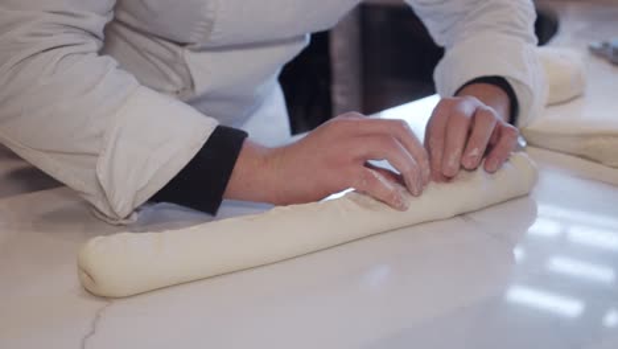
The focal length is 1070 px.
How big is the dough roll at (280,233) along its longest side? Round it. -> 0.48 m
For the dough roll at (280,233), is its width over 0.065 m? True or false? -> False
